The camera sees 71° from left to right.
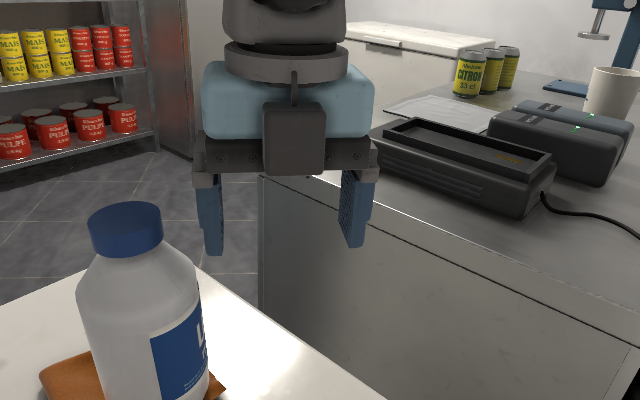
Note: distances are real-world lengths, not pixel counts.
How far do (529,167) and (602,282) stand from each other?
0.666 ft

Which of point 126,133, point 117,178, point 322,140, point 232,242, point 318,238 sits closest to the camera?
point 322,140

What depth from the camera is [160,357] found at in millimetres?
320

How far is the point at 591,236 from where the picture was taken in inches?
22.73

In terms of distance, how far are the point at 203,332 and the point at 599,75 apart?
100.2 cm

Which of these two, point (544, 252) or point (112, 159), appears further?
point (112, 159)

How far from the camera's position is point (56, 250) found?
1.963 m

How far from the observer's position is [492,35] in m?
2.693

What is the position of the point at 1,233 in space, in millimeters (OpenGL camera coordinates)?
(-1464, -154, -2050)

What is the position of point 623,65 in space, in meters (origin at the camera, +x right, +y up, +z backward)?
(0.817, 0.362, -1.201)

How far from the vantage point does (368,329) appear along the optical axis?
719 millimetres

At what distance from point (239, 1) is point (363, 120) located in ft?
0.294

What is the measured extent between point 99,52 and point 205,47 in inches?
23.28

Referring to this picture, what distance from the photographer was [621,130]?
752mm

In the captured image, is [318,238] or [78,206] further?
[78,206]

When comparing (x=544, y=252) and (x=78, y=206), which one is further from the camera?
(x=78, y=206)

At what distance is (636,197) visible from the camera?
69.1 centimetres

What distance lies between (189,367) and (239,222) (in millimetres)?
1942

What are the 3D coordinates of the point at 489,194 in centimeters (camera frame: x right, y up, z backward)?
(23.0, 0.7, -60.6)

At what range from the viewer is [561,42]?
2.474 meters

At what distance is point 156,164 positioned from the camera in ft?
9.229

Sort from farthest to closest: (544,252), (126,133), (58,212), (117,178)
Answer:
(126,133)
(117,178)
(58,212)
(544,252)

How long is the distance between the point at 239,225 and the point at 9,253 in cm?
99.2
